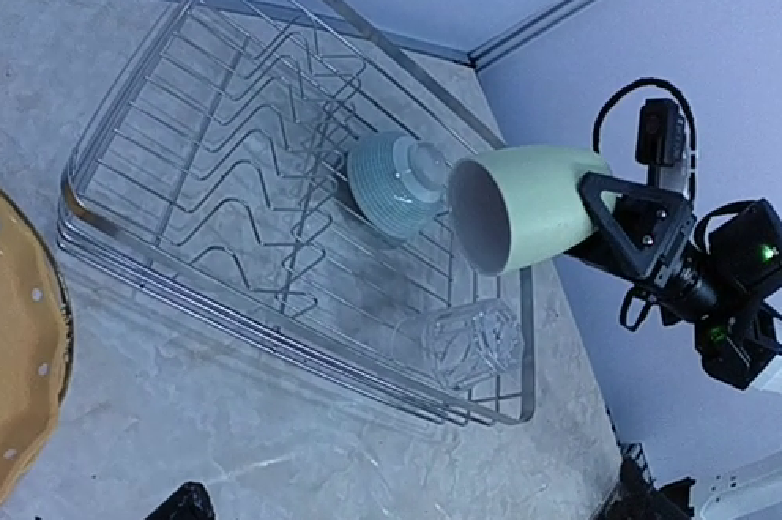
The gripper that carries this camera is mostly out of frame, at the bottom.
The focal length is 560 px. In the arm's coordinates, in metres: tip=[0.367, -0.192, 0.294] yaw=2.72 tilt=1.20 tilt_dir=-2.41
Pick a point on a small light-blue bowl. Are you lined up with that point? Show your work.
Small light-blue bowl: pixel (394, 183)
Where the gripper would land, going straight down: (69, 507)
Gap right in the picture ≈ 0.204 m
Gap up in the picture ≈ 0.302 m
Picture right, in the arm's axes = (cos(yaw), sin(yaw)) = (cos(2.72), sin(2.72)) = (-0.912, 0.409)
Picture up, in the arm's axes = (-sin(yaw), cos(yaw)) = (-0.409, -0.912)
Move = gap right × picture right + gap up × picture up = 0.204 × (-0.912, 0.409) + 0.302 × (-0.409, -0.912) = (-0.310, -0.192) m
New position = tip + move = (0.367, -0.192) + (-0.310, -0.192) = (0.057, -0.384) m
Length of the move = √((-0.310)² + (-0.192)²) = 0.365 m
Lined up (within 0.02 m)? 0.365 ≥ 0.02, so no
